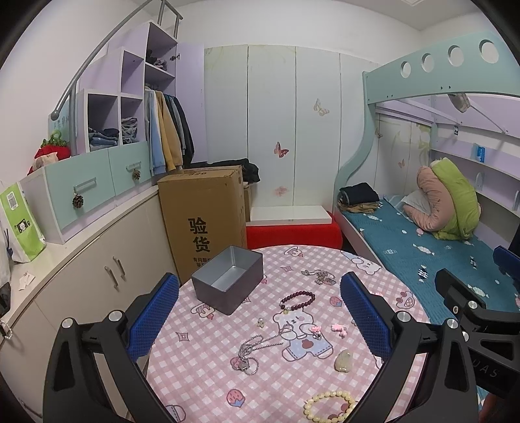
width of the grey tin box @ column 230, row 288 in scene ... 114 mm
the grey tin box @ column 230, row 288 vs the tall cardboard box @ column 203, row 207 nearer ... the grey tin box
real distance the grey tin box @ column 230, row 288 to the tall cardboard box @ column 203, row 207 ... 751 mm
